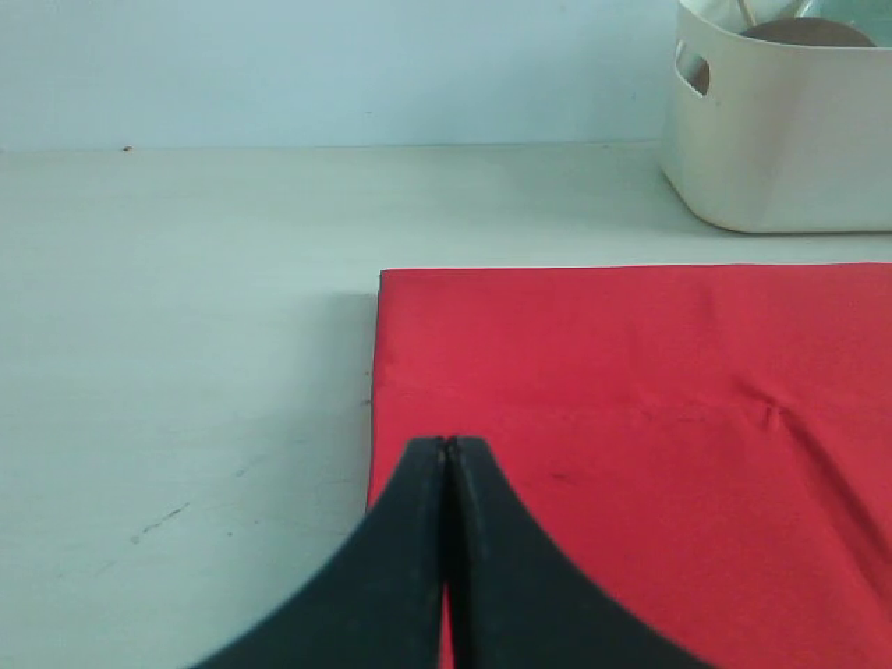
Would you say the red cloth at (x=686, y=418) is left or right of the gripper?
Right
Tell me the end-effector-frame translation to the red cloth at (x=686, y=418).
4.9 inches right, then 4.3 inches down, then 8.4 inches forward
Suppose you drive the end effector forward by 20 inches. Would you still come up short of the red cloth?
No
